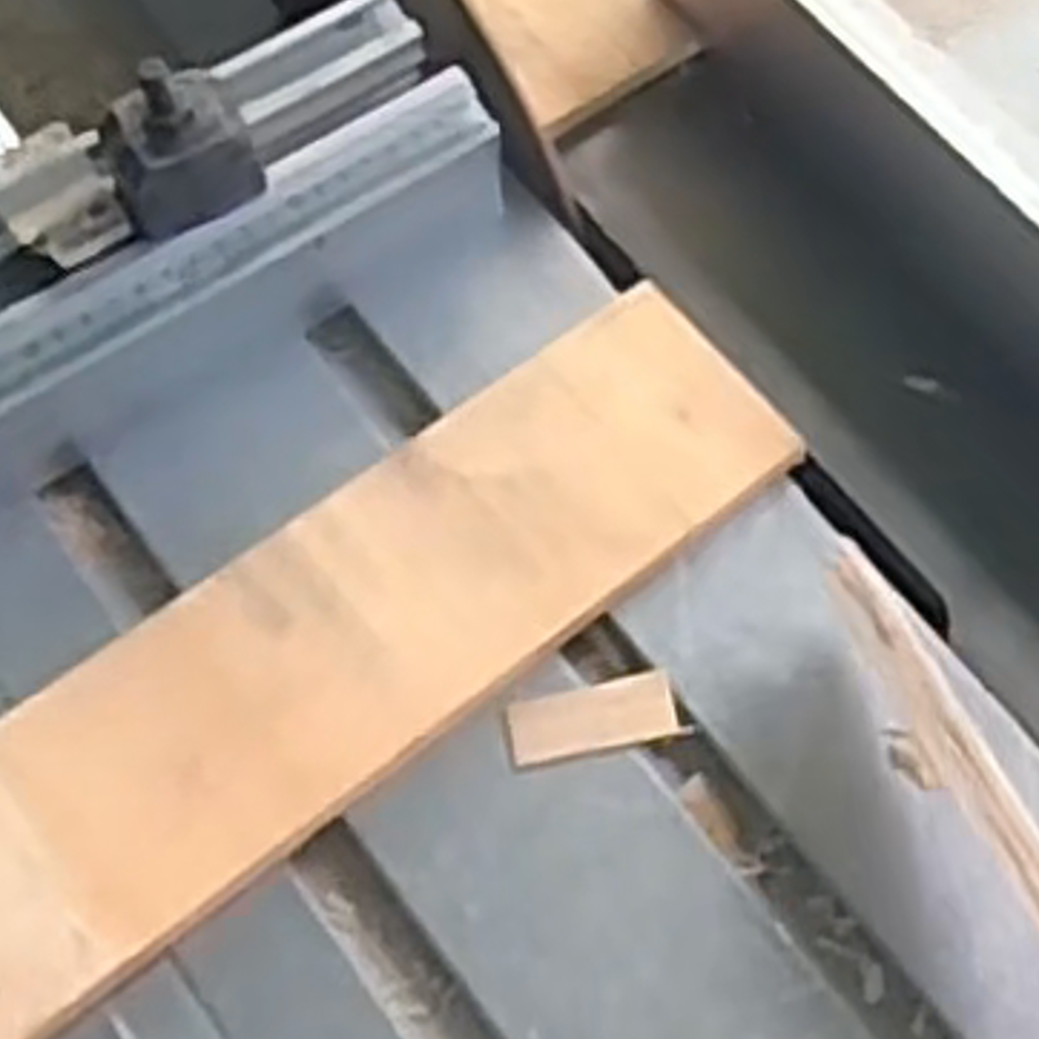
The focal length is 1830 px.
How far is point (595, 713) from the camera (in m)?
0.595
